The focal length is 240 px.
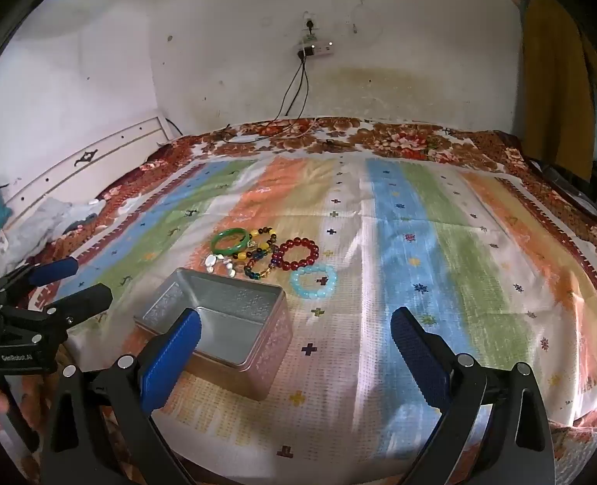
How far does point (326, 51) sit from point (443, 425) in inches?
48.01

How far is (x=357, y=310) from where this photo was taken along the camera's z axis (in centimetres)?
27.2

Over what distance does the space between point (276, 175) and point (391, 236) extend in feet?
1.321

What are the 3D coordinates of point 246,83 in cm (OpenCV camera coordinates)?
(-27.2, -82.5, 101.6)

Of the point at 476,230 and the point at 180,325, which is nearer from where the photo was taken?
the point at 180,325

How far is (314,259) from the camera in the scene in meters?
0.366

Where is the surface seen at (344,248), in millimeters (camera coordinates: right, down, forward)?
(75, 10, 379)

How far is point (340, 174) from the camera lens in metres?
0.639

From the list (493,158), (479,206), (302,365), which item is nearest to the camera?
(302,365)

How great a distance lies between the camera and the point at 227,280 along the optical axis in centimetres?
24.4

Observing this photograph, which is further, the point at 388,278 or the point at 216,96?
the point at 216,96

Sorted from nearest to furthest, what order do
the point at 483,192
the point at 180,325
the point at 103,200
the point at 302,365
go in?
the point at 180,325 → the point at 302,365 → the point at 483,192 → the point at 103,200

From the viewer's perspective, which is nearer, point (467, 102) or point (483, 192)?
point (483, 192)

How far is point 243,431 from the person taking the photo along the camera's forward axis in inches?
6.31

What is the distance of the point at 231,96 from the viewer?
106.7cm

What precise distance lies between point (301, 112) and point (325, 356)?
3.755ft

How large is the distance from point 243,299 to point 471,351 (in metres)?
0.271

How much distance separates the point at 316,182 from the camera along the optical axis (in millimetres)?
607

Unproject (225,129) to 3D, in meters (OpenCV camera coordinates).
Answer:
(-0.395, -0.619, 1.151)

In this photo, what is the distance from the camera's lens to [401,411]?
16.2 cm

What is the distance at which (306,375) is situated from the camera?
0.207 m

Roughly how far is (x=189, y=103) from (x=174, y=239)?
1120 millimetres

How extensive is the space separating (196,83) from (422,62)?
1194 millimetres
